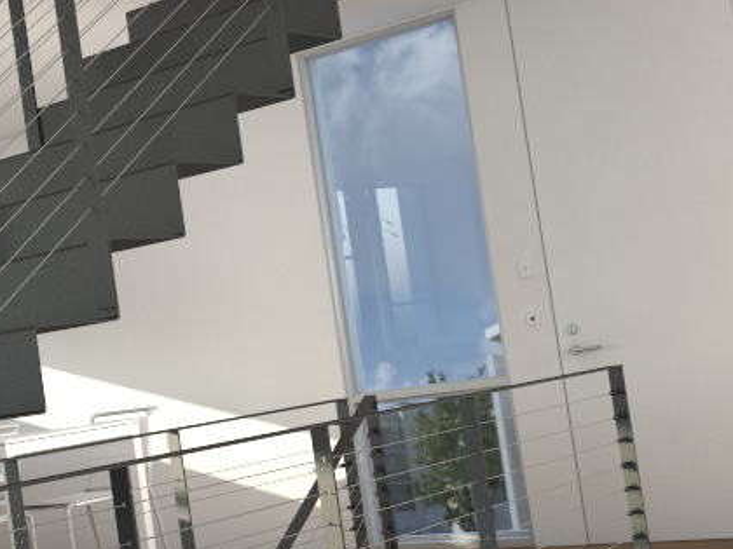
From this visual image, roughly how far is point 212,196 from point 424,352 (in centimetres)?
128

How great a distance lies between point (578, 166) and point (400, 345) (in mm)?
1124

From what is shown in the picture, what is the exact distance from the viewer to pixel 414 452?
6.63 metres

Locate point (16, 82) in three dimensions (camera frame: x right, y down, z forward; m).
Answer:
(-1.48, -0.81, 6.45)

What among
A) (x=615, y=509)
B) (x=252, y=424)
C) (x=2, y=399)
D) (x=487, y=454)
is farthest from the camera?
(x=252, y=424)

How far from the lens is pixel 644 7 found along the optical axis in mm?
5897

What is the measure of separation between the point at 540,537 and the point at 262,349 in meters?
1.53

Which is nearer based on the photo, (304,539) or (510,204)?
(510,204)

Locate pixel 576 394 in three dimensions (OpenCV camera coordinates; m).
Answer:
(0.81, 0.47, 6.10)

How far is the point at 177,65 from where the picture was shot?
3.98 m

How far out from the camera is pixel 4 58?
5964mm

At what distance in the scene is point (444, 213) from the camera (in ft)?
21.2

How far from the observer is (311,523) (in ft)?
22.4

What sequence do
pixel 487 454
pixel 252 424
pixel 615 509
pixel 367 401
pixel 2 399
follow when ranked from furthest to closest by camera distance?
1. pixel 252 424
2. pixel 487 454
3. pixel 615 509
4. pixel 367 401
5. pixel 2 399

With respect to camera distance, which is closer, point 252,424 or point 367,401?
point 367,401

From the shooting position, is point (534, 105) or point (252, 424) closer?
point (534, 105)

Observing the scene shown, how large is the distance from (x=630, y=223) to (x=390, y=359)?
126 centimetres

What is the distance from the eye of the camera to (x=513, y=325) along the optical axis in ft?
20.5

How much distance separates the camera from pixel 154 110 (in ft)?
13.2

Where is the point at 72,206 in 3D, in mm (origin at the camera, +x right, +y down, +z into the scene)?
(-678, -158, 3526)

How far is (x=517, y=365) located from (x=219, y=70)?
2.68 m

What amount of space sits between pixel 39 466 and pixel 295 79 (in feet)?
8.10

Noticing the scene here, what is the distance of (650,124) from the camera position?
19.4 ft
